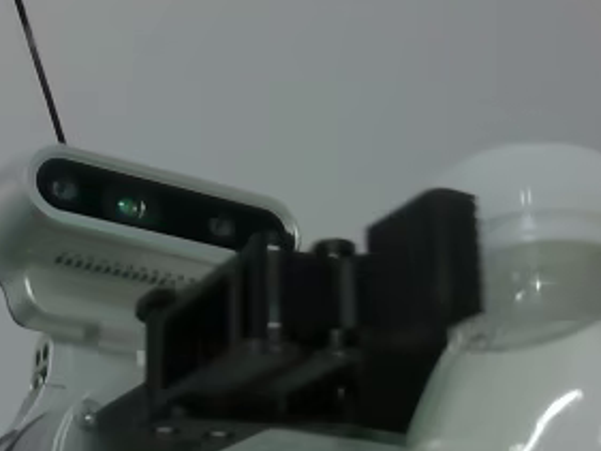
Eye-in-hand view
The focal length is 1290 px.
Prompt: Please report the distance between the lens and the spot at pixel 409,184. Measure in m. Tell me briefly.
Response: Around 0.79 m.

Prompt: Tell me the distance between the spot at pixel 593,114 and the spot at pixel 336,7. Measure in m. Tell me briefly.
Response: Looks like 0.17 m.

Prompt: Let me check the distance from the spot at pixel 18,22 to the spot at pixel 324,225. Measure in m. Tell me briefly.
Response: It's about 0.21 m.

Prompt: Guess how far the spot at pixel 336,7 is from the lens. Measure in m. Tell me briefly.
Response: Depth: 0.77 m.

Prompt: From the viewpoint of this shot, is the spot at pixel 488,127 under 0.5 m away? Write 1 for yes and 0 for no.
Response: 0

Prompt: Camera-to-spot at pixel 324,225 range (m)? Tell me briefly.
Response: It's about 0.78 m away.

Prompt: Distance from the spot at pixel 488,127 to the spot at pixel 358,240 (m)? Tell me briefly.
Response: Estimated: 0.10 m.

